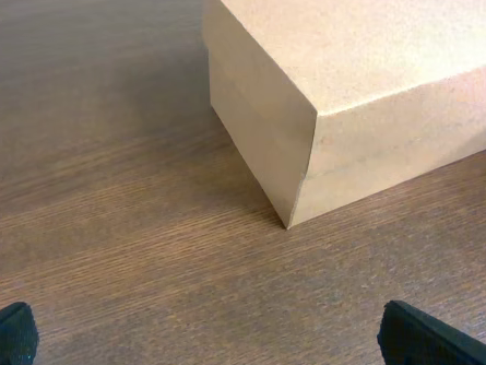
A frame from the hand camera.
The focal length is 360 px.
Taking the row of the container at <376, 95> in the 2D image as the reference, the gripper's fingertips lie below it.
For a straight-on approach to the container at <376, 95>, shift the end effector 7.1 cm right and 4.3 cm up.
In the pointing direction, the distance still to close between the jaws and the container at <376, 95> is 8.5 cm.
